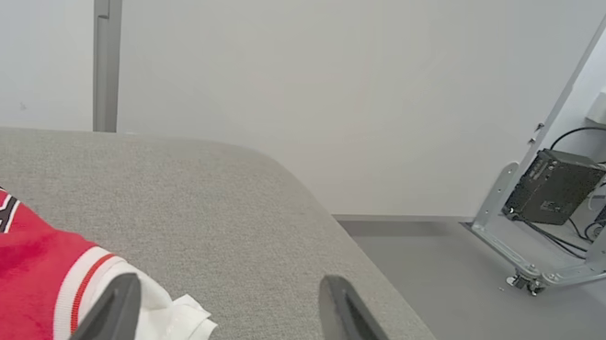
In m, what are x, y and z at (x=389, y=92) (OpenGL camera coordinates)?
(0.157, 0.143, -0.906)

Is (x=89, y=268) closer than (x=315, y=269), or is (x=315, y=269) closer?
(x=89, y=268)

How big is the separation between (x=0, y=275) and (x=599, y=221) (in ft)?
5.066

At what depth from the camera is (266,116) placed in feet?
2.715

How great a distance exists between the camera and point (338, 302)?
0.093 metres

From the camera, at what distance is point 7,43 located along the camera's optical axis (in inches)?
22.28

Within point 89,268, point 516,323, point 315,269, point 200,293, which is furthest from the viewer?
point 516,323

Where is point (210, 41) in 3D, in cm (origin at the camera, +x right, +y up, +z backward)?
(-14.6, 20.1, -71.7)

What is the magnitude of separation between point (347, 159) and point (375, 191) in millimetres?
124

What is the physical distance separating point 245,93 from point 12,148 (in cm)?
45.4

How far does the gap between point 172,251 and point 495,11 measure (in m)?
0.808

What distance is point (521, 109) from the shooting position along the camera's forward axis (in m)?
1.060

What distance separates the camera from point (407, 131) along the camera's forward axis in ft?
3.187

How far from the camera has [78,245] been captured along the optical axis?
0.222m

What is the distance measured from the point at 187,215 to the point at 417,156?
734 millimetres

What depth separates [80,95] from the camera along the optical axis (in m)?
0.639

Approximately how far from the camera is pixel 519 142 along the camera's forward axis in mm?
1112

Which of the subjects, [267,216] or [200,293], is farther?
[267,216]

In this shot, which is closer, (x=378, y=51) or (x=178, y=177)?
(x=178, y=177)

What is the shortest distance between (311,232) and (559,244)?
3.689 ft

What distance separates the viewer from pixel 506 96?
102.3cm

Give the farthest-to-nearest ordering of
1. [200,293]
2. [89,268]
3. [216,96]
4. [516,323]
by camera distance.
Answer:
1. [516,323]
2. [216,96]
3. [200,293]
4. [89,268]

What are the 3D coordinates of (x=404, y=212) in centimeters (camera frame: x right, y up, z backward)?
(22.8, -10.1, -109.4)
